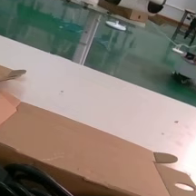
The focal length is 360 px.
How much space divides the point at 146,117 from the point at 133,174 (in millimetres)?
275

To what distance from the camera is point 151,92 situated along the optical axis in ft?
2.754

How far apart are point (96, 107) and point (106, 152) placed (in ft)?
0.630

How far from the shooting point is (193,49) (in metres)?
3.168

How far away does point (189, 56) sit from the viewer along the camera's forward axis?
2819 millimetres

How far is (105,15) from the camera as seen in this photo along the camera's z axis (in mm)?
1698

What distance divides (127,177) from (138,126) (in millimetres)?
239

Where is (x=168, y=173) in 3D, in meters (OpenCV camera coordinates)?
(0.095, 0.104, 0.495)

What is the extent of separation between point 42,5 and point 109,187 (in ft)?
12.726

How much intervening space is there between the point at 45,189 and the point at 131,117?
352 millimetres

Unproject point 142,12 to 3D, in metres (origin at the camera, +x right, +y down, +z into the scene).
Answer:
(0.199, -0.387, 1.682)

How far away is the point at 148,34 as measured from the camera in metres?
4.571

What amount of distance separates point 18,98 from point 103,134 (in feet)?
0.507

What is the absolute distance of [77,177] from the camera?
376 mm

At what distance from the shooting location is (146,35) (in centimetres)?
449.6

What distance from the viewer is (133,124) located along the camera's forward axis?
2.136ft

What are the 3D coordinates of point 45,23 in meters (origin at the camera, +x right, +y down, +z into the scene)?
(-0.524, -0.744, 3.564)

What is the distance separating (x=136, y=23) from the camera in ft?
5.572
